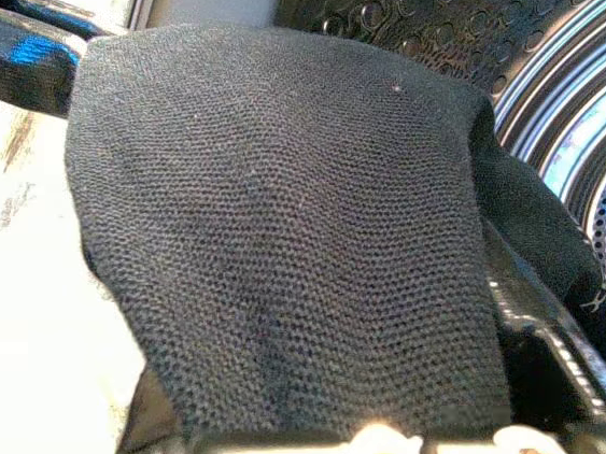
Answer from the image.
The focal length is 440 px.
1. Estimate how far from the lens the cloth at pixel column 283, row 223 is.
It's about 0.057 m away.
2. What depth would a depth sensor at the camera report for the spot at column 435, row 141?
It's roughly 0.069 m from the lens.
3. How far apart are the spot at column 437, row 122 and the cloth at pixel column 283, row 223 in real space, point to point?
They're about 0.033 m apart.
4. am i right that the spot at column 601, row 229 is further from camera than the spot at column 237, row 107
Reply YES or NO.
YES
5. what depth is the spot at column 588, row 200 at
0.509 m from the camera.
